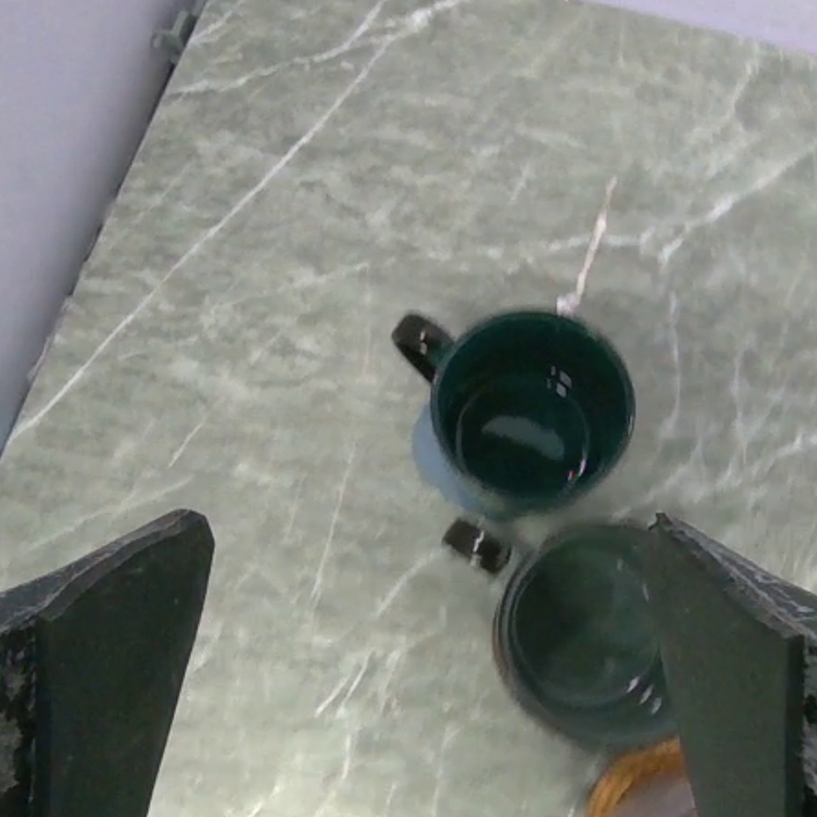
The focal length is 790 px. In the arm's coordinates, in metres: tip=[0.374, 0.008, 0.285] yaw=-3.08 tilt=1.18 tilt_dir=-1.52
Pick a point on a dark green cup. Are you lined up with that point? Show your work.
Dark green cup: at (533, 409)
Going straight down, the gripper lands at: (440, 616)
Gap right in the picture ~ 0.049 m
Gap up in the picture ~ 0.108 m
Picture right, in the arm's axes = (cos(yaw), sin(yaw)) = (cos(-3.08), sin(-3.08)) = (-0.998, -0.062)
Picture up, in the arm's axes = (-sin(yaw), cos(yaw)) = (0.062, -0.998)
Move = gap right * picture right + gap up * picture up = 0.049 * (-0.998, -0.062) + 0.108 * (0.062, -0.998) = (-0.042, -0.111) m
Goal = tip + move = (0.374, 0.008) + (-0.042, -0.111) = (0.332, -0.103) m
Length of the move = sqrt((-0.042)**2 + (-0.111)**2) = 0.119 m
Lined up (within 0.02 m)? 0.119 >= 0.02, so no
